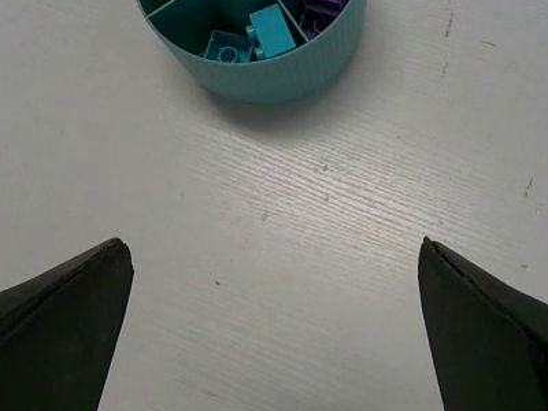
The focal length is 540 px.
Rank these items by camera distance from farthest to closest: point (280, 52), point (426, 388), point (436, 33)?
point (436, 33), point (426, 388), point (280, 52)

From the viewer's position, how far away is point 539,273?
355mm

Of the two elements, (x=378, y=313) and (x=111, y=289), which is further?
(x=378, y=313)

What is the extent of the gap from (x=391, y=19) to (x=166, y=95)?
0.184 metres

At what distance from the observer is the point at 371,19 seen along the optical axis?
0.406 meters

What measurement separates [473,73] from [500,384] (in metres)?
0.339

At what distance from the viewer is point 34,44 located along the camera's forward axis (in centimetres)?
45.3

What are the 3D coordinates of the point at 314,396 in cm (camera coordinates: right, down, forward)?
(2.8, 13.0, 36.6)

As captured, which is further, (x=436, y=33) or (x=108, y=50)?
(x=108, y=50)

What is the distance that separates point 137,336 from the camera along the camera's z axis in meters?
0.395

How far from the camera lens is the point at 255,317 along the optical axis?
0.382 meters

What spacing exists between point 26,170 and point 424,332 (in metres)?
0.328

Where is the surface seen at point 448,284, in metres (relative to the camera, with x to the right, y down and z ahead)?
(0.040, 0.018, 0.121)

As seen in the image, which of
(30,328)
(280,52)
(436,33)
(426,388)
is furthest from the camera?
(436,33)

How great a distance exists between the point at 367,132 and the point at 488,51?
0.108 m

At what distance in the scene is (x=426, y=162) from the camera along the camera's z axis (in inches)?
14.98

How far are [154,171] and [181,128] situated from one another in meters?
0.040

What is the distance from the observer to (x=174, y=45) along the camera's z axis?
324mm

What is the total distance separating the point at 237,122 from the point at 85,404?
0.309 metres

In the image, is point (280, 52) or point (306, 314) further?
point (306, 314)

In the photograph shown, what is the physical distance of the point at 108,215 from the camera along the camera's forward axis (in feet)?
1.361

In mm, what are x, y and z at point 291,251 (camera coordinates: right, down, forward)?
(13, 33, 386)

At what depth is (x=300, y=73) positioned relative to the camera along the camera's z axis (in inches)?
13.40
